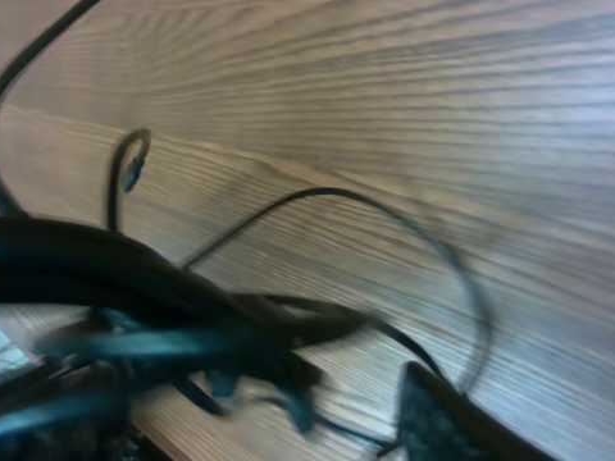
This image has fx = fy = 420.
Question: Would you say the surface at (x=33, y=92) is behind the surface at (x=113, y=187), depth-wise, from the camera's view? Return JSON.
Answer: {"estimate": true}

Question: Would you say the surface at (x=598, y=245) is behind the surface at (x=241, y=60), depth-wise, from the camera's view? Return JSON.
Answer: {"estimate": false}

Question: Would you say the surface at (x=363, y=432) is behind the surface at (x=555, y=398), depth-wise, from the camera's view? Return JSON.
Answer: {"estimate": true}

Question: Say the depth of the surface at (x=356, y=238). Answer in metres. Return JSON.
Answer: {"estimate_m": 0.312}

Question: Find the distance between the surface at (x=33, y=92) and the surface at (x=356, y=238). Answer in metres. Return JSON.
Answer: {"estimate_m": 0.554}

